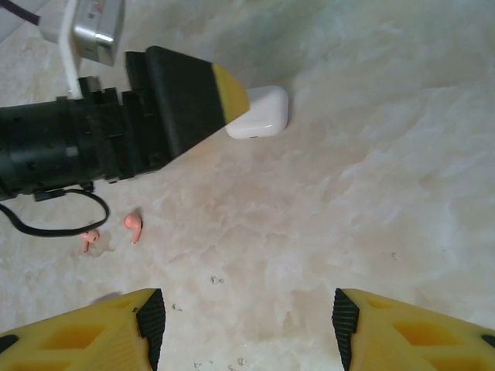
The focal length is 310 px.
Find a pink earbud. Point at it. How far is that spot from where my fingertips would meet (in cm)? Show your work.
Where the fingertips would meet: pixel (249, 303), depth ~ 9.3 cm
Pink earbud: pixel (133, 222), depth ~ 32.1 cm
Ahead = object depth - fingertip depth = 32.1 - 9.3 = 22.8 cm
Right of the fingertips ~ -12.1 cm
Down from the fingertips ~ 0.0 cm
Distance = sqrt(ahead**2 + right**2 + down**2) = sqrt(22.8**2 + (-12.1)**2 + 0.0**2) = 25.8 cm
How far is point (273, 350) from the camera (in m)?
0.243
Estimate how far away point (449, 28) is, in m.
0.221
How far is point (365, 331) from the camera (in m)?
0.070
